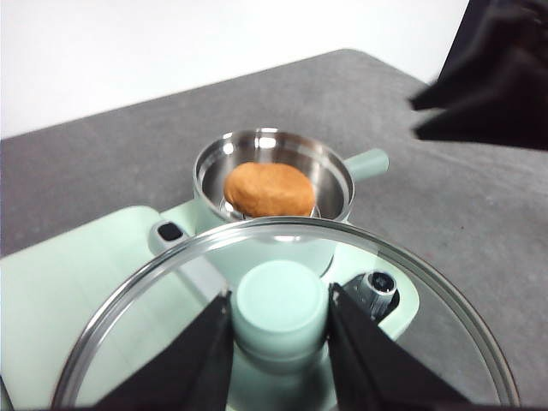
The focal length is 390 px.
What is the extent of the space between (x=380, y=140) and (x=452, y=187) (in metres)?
0.15

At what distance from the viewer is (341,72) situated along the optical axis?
2.955 feet

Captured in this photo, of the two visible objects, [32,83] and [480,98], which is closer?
[480,98]

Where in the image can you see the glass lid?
(171, 283)

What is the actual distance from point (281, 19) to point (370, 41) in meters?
0.35

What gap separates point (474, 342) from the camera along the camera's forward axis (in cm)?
14.6

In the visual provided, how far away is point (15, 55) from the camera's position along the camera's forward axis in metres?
0.54

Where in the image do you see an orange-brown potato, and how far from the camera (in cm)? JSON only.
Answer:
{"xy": [269, 190], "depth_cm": 36.6}

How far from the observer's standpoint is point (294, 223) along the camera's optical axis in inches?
7.62

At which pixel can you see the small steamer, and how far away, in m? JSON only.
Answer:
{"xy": [337, 176], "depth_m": 0.404}

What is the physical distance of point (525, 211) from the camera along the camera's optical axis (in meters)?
0.61

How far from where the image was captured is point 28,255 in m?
0.34

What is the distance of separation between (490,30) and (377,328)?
247 mm

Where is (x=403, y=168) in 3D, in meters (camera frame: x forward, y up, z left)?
(0.660, 0.064, -0.209)

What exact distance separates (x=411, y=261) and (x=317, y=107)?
63.7cm

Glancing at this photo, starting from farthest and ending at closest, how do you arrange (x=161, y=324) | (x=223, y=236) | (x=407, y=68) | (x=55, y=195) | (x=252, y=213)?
(x=407, y=68) → (x=55, y=195) → (x=252, y=213) → (x=161, y=324) → (x=223, y=236)

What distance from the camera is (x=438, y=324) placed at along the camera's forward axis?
44.2cm

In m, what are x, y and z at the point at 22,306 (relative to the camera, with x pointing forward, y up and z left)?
(0.307, -0.079, 0.203)

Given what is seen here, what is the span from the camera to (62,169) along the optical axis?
55.0 cm

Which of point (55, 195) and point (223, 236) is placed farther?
point (55, 195)
